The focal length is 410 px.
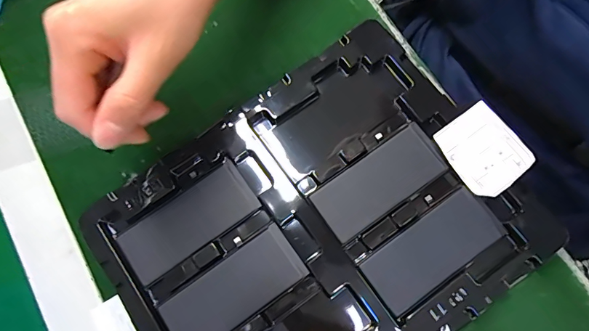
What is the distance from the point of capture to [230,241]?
0.967ft

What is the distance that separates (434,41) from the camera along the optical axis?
0.368 m

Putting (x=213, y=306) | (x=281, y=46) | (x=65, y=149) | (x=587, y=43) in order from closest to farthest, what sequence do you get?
1. (x=587, y=43)
2. (x=213, y=306)
3. (x=65, y=149)
4. (x=281, y=46)

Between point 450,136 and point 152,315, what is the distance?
0.247 meters

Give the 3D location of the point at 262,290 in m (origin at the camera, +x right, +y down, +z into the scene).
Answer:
(-0.023, 0.087, 0.283)

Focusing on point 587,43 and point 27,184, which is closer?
point 587,43

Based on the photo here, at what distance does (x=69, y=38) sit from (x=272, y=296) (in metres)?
0.198

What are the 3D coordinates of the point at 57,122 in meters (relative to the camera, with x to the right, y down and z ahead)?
(-0.187, -0.034, 0.320)

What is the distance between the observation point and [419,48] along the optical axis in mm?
380

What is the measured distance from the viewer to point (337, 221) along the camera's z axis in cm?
29.4

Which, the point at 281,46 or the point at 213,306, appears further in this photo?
the point at 281,46

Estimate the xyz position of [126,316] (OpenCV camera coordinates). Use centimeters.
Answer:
(-11.7, 10.6, 28.4)

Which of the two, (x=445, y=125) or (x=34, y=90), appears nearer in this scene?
(x=445, y=125)

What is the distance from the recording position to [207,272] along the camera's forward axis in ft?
0.940

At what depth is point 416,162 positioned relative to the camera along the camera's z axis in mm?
303

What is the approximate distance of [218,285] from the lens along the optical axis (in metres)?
0.285

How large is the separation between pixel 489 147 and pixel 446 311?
12.0 cm

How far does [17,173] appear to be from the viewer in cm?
30.9

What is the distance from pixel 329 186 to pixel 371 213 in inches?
1.41

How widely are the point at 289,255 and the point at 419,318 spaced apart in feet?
0.317

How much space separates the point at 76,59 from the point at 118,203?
12.4cm

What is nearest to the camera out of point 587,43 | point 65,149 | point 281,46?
point 587,43

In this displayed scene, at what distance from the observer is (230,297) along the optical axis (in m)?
0.283
